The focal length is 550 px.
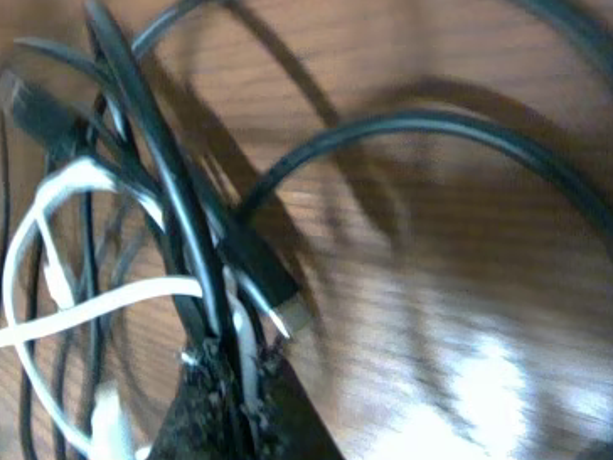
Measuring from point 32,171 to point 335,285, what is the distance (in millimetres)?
165

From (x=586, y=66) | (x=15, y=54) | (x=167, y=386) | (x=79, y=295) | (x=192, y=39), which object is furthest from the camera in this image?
(x=15, y=54)

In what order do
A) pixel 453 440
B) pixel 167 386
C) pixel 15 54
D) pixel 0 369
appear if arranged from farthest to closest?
1. pixel 0 369
2. pixel 15 54
3. pixel 167 386
4. pixel 453 440

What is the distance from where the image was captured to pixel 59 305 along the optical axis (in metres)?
0.224

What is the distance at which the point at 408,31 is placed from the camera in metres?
0.126

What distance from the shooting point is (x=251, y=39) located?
0.152 metres

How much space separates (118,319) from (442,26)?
0.151 m

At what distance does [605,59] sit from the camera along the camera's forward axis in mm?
106

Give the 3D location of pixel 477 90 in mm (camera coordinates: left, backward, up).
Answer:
(-35, -119, 29)

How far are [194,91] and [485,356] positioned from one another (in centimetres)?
11.1

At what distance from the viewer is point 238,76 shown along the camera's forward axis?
15.7 centimetres

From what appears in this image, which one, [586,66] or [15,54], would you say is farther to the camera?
[15,54]

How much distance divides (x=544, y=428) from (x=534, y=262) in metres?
0.033

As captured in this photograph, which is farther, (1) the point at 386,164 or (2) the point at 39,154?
(2) the point at 39,154

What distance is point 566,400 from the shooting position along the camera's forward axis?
4.53 inches

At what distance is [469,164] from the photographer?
0.121m

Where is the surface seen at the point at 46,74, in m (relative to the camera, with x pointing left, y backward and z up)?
(0.113, -0.221, 0.067)

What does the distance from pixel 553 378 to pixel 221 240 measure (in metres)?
0.077

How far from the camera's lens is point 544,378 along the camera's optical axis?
11.7 centimetres

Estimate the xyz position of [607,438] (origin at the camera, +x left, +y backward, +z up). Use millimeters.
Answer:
(-55, -111, -39)

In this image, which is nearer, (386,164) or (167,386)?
(386,164)

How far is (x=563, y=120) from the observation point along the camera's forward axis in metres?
0.111

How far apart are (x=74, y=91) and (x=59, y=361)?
11.9cm
